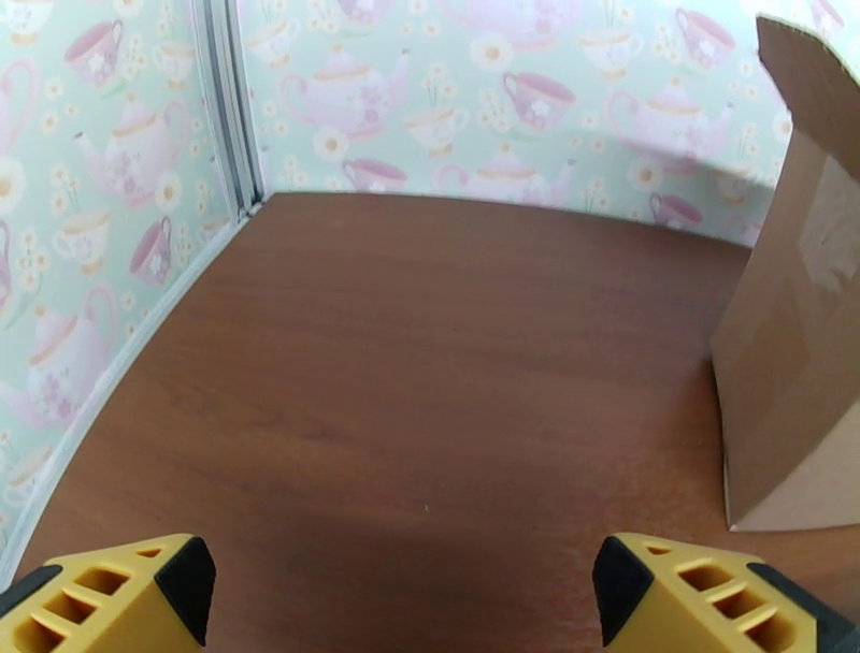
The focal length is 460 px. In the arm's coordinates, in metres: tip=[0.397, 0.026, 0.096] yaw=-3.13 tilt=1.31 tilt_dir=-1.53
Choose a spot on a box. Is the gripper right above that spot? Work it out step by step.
Box: at (786, 338)
Spot straight below the gripper: (435, 627)
Gap right in the image ≈ 0.174 m
Gap up in the image ≈ 0.078 m
Image right, in the arm's axes = (cos(yaw), sin(yaw)) = (cos(-3.13), sin(-3.13)) = (-1.000, -0.012)
Image up, in the arm's axes = (-sin(yaw), cos(yaw)) = (0.012, -1.000)
Move = gap right × image right + gap up × image up = 0.174 × (-1.000, -0.012) + 0.078 × (0.012, -1.000) = (-0.173, -0.080) m
New position = tip + move = (0.397, 0.026) + (-0.173, -0.080) = (0.224, -0.054) m
Length of the move = √((-0.173)² + (-0.080)²) = 0.191 m
Lined up (within 0.02 m)? 0.191 ≥ 0.02, so no
